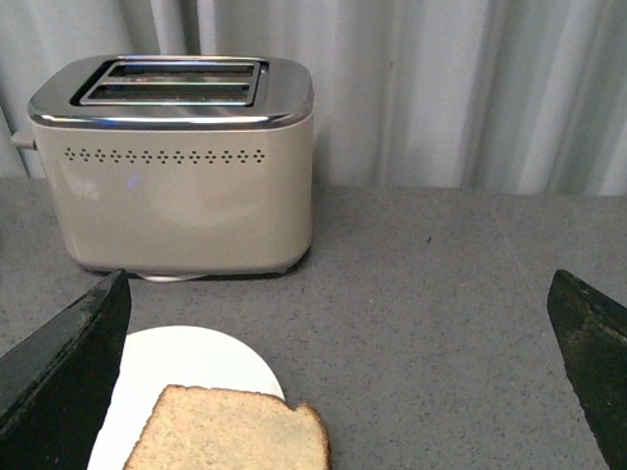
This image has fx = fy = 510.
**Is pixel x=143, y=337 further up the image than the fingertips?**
No.

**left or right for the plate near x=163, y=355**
For the plate near x=163, y=355, it's left.

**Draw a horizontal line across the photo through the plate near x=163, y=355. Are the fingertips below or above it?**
The fingertips appear above the plate near x=163, y=355 in the photo.

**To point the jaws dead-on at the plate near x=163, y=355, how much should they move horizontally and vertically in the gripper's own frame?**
You'd move 113 millimeters to the left and 278 millimeters down.

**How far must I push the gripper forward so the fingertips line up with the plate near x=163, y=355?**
Roughly 214 millimeters ahead of the tips.

